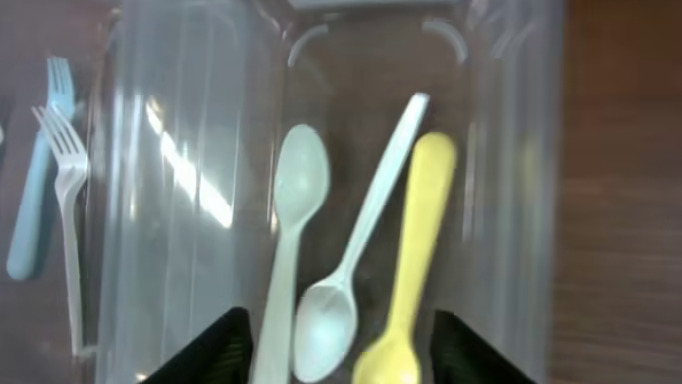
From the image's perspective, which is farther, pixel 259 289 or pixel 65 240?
pixel 65 240

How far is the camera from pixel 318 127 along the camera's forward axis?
0.218m

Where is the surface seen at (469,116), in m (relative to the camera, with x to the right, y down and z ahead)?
(0.069, -0.041, 0.201)

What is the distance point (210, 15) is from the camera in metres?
0.238

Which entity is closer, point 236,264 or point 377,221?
point 377,221

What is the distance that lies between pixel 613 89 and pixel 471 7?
8.4cm

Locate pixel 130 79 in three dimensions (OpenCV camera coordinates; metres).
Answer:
(-0.144, -0.076, 0.251)

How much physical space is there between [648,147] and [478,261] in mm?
99

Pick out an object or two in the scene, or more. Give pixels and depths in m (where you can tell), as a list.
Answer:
- yellow spoon (418, 249)
- pale green spoon (292, 249): 0.212 m
- slim white plastic spoon (361, 243): 0.198 m

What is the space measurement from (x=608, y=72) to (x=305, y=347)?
8.53 inches

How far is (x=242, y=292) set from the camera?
22.5 cm

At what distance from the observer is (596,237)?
18.5 cm

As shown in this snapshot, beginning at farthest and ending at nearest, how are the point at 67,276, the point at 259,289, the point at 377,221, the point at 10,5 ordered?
the point at 10,5 → the point at 67,276 → the point at 259,289 → the point at 377,221

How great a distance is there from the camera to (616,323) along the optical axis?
7.12 inches

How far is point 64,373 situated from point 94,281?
6.7 cm

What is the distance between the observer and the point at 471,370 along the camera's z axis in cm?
6.7

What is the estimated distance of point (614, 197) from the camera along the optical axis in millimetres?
184

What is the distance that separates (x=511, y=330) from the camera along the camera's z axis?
0.191 m
